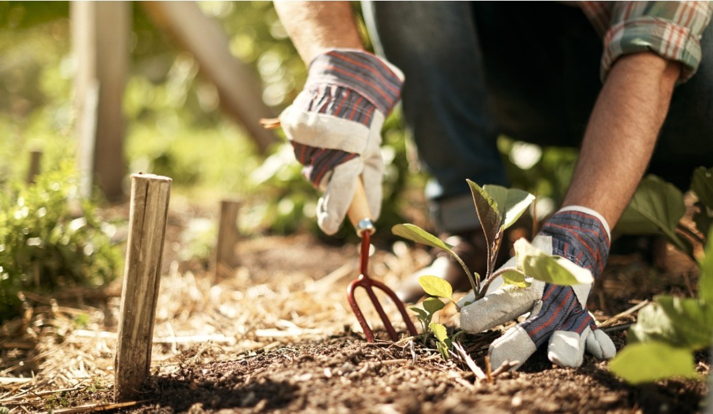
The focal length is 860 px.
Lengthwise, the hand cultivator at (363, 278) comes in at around 27.6 centimetres.
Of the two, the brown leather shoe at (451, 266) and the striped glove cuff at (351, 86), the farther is the brown leather shoe.
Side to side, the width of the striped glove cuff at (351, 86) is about 10.5 centimetres.
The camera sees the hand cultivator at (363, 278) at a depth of 92.9 centimetres.
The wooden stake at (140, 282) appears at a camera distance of 81.5 centimetres.
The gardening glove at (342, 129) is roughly 11.1 centimetres across.
